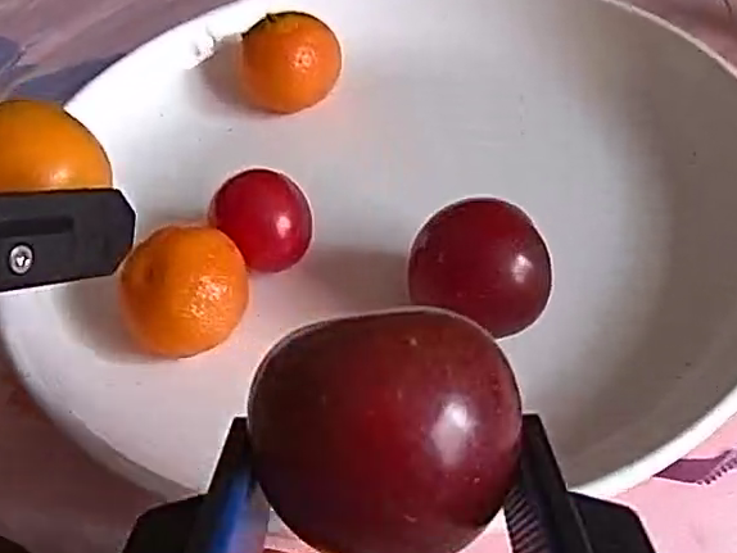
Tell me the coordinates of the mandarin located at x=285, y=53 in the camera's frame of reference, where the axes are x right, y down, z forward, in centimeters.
[-3.9, -6.9, 28.5]
